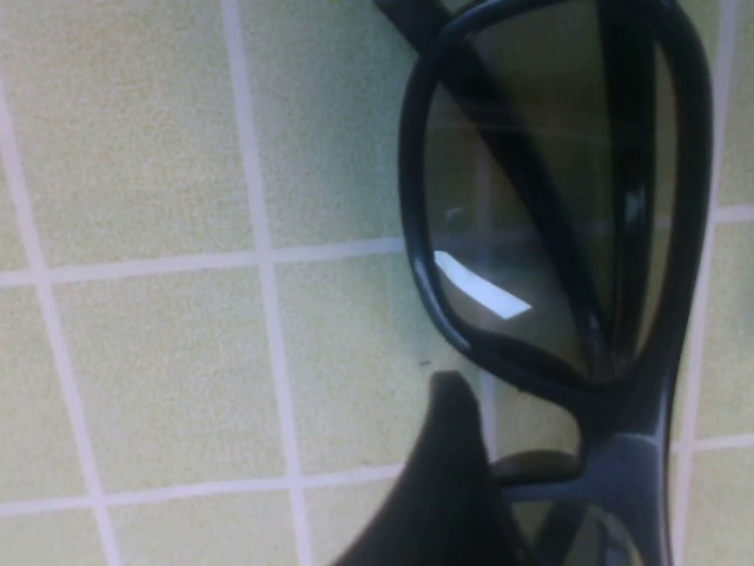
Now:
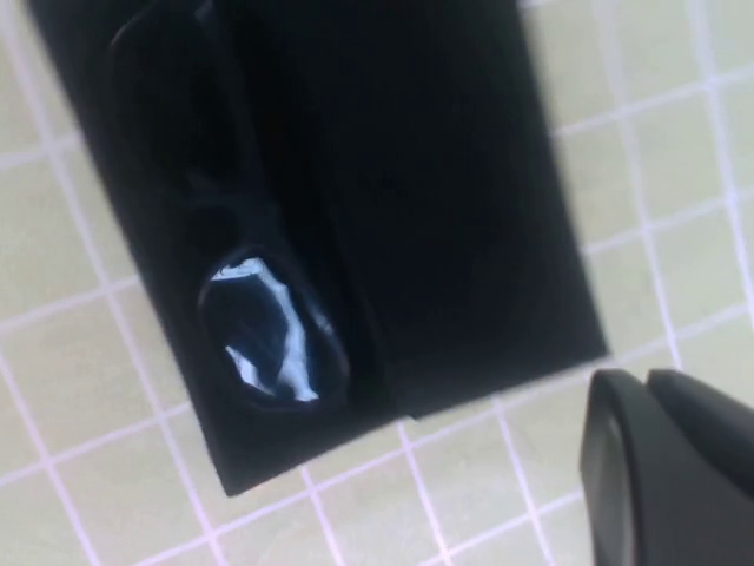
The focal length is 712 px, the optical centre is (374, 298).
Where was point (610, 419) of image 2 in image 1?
on the gripper
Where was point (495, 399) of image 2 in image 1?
out of view
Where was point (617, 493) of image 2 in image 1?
on the gripper
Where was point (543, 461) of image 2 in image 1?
out of view
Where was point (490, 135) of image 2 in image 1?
out of view
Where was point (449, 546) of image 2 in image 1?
out of view
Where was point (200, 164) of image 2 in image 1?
out of view
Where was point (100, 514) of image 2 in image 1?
out of view
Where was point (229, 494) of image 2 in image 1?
out of view
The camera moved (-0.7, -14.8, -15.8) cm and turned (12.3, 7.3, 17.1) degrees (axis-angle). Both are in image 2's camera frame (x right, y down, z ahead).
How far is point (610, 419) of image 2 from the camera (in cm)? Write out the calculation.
Match in image 1: it moves with the camera, so can't triangulate
Depth ≈ 10.4 cm
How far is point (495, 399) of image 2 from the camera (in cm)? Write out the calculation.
Match in image 1: out of view, so can't triangulate
Depth ≈ 28.6 cm
